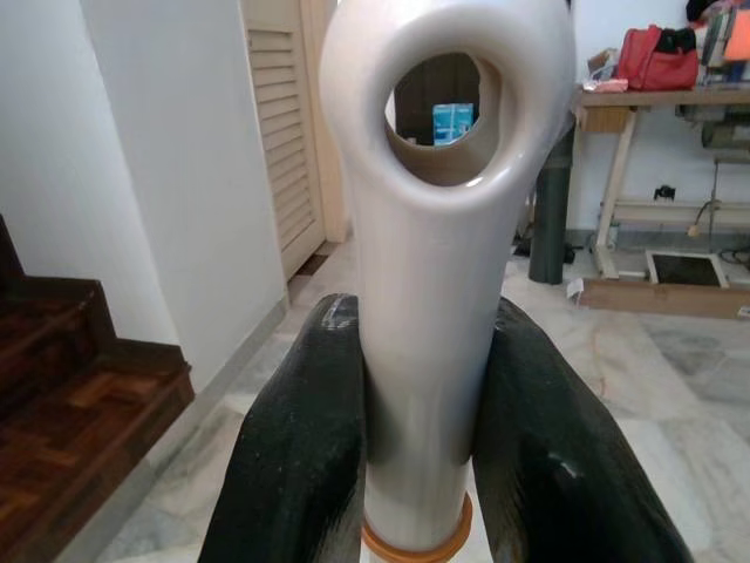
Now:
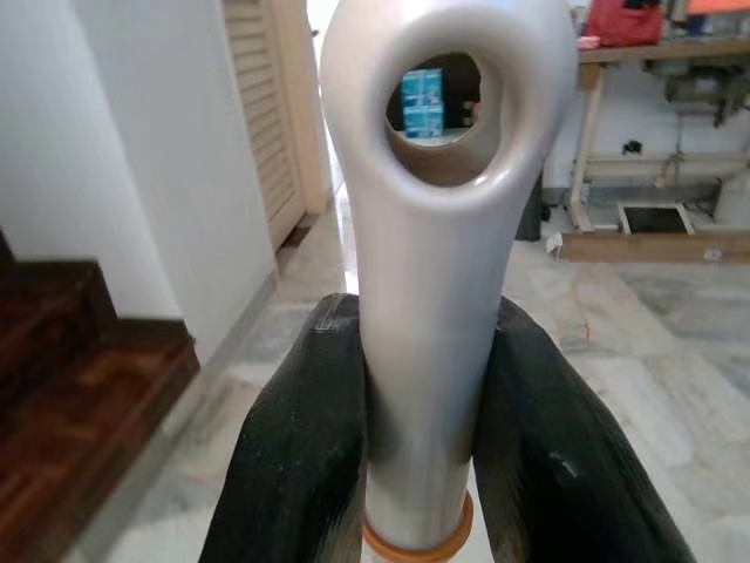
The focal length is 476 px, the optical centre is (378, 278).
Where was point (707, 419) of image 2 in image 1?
[731, 499]
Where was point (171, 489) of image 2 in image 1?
[148, 524]
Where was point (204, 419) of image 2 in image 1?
[193, 450]
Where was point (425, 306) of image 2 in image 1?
moved
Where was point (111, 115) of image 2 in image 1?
[120, 141]
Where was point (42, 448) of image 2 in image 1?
[19, 472]
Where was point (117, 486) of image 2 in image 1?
[90, 517]
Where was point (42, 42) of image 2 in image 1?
[60, 70]
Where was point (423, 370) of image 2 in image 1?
moved
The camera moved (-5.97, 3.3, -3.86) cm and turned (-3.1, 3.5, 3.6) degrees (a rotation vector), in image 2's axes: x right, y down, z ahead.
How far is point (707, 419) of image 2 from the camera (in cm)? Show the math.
Same point in image 1: (731, 499)
Lens distortion: small
Without the rotation = (731, 499) rotated by (3.1, -3.5, -3.6) degrees = (692, 440)
Shift in y = 440 - 419 = 21 px
Pixels from centre = 440 - 278 = 162 px
Depth = (focal length * move down - pixels from centre * move ahead) / shift = (476 * 3.3 - 162 * (-3.86)) / 21 = (1570.8 - (-625.32)) / 21 = 2196.12 / 21 = 104.6 cm
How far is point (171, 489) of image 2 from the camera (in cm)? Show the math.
Same point in image 1: (148, 524)
Lens distortion: small
Without the rotation = (148, 524) rotated by (3.1, -3.5, -3.6) degrees = (133, 514)
Shift in x = 133 - 171 = -38 px
Pixels from centre = 133 - 378 = -245 px
Depth = (focal length * move right - pixels from centre * move ahead) / shift = (476 * (-5.97) - (-245) * (-3.86)) / (-38) = (-2841.72 - 945.7) / (-38) = -3787.42 / (-38) = 99.7 cm
